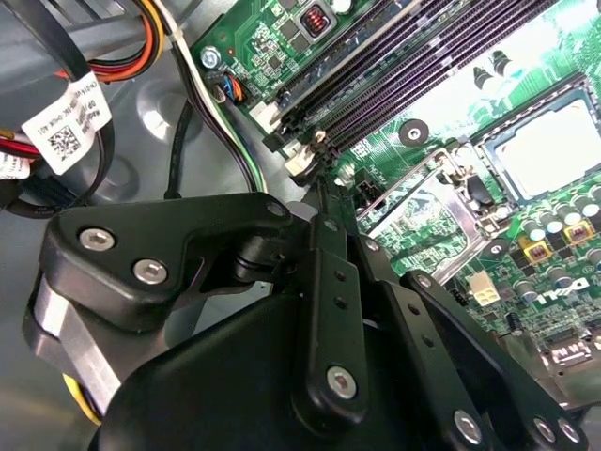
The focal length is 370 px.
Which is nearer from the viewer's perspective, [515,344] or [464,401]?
[464,401]

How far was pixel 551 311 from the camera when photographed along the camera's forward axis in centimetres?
20.2

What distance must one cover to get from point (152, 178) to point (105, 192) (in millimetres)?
30

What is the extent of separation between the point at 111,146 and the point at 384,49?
0.312 feet

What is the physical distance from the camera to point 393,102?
141 mm

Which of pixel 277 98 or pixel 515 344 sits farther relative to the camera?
pixel 515 344

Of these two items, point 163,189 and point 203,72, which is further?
point 163,189

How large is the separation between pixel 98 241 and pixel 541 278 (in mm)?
203

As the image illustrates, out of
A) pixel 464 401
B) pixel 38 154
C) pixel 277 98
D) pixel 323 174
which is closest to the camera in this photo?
pixel 464 401

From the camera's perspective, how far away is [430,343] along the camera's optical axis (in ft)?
0.277

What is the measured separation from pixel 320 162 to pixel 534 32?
0.087 m

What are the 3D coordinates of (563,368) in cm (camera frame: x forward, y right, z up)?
(21.1, 15.2, -8.4)

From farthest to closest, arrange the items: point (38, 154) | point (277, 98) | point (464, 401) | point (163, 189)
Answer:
1. point (163, 189)
2. point (277, 98)
3. point (38, 154)
4. point (464, 401)

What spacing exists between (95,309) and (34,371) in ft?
0.374

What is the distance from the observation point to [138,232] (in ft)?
0.261

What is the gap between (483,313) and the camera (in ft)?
0.682

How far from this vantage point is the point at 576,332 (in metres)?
0.208

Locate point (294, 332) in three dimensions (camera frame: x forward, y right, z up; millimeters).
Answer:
(79, -1, -23)

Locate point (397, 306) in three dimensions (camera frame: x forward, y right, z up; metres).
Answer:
(0.092, 0.024, -0.021)

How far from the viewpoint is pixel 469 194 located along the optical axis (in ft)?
0.531

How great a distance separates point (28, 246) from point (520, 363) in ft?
0.842

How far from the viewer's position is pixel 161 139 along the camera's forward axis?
17.6 centimetres

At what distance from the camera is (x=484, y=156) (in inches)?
6.00
